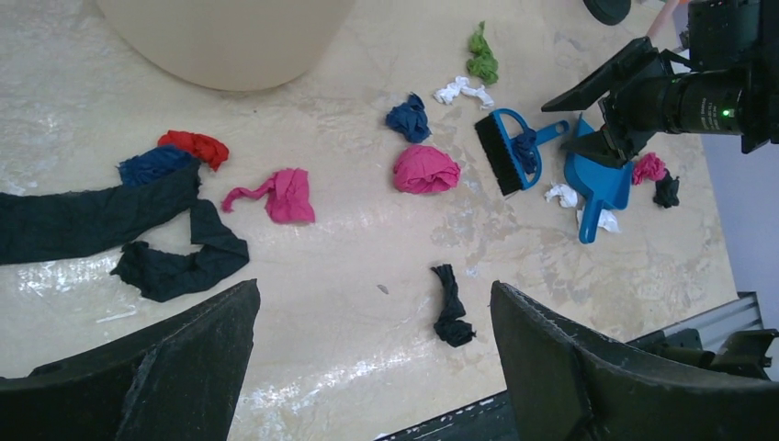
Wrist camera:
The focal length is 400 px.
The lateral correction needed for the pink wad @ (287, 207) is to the left.
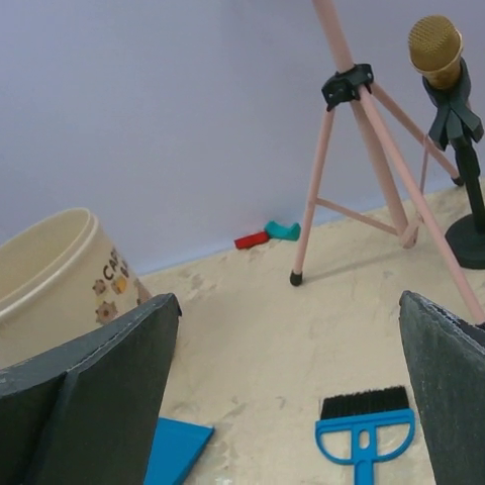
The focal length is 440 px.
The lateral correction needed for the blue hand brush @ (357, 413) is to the right.
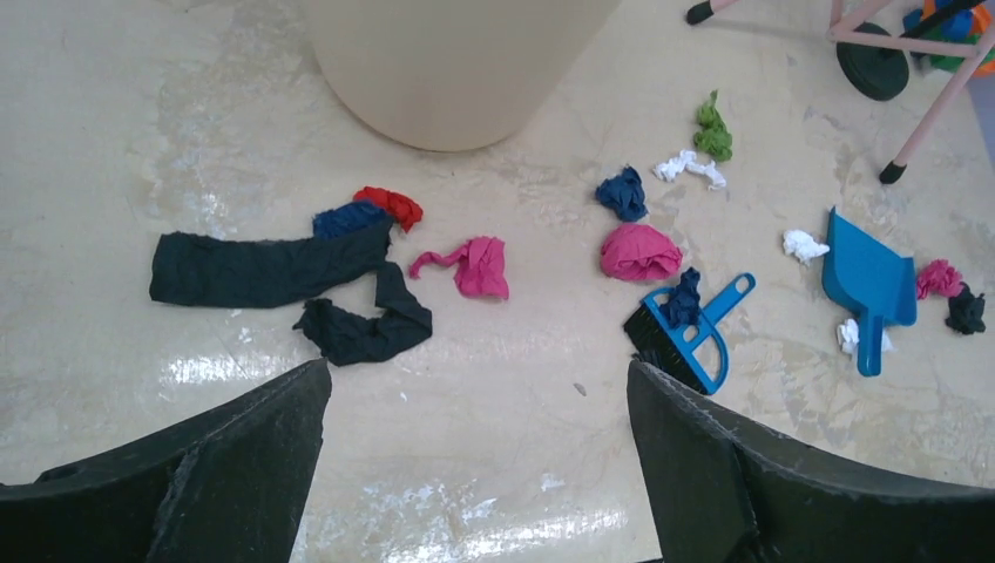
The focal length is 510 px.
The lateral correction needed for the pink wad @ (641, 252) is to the right.
